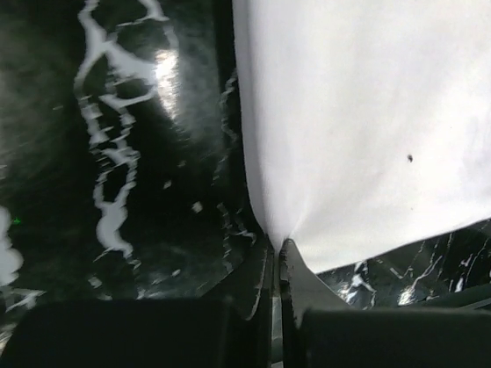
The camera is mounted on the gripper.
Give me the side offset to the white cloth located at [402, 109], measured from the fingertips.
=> Best guess: 5.2 cm to the right.
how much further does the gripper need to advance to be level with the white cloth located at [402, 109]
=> About 4.1 cm, forward only.
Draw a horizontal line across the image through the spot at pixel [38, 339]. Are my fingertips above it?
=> Yes.
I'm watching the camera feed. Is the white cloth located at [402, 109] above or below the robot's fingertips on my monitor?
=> The white cloth located at [402, 109] appears above the robot's fingertips in the image.
